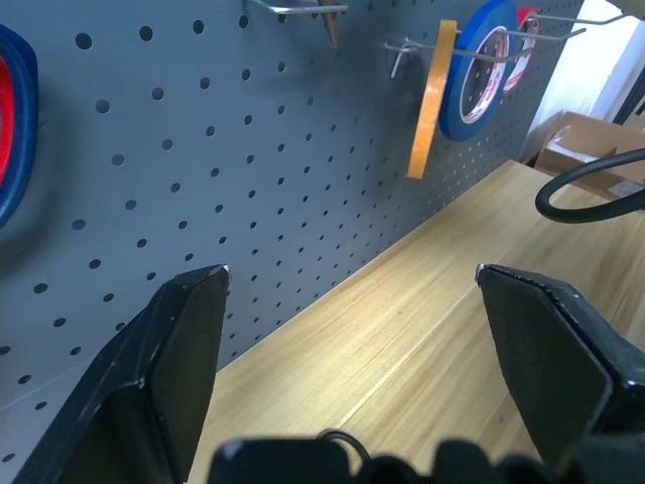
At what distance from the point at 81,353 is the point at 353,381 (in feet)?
0.660

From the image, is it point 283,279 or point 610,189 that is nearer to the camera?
point 283,279

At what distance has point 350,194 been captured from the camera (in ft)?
1.100

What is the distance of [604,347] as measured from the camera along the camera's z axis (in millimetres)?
65

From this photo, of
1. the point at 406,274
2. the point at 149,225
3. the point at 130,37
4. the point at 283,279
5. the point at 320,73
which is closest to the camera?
the point at 130,37

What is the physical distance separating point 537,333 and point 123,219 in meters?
0.183

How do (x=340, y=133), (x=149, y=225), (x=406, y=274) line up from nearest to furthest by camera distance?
(x=149, y=225), (x=340, y=133), (x=406, y=274)

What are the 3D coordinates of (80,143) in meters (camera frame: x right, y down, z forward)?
(-0.098, -0.041, 0.162)

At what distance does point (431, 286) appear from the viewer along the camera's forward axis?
414 mm

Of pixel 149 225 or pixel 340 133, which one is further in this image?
pixel 340 133

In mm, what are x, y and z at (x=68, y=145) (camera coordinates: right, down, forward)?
(-101, -40, 159)

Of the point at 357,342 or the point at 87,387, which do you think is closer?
the point at 87,387

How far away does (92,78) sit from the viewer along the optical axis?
15.4 centimetres

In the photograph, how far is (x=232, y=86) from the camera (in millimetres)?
203

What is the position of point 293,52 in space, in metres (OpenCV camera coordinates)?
(-0.015, -0.106, 0.219)

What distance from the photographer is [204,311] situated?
87 mm

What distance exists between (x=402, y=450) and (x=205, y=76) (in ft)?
0.917

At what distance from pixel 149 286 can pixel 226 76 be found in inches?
4.85

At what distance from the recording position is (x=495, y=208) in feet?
1.732

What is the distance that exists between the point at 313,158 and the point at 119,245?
138 millimetres

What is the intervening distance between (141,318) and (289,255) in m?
0.244

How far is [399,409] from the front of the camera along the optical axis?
0.316 m

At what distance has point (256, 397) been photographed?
313 mm
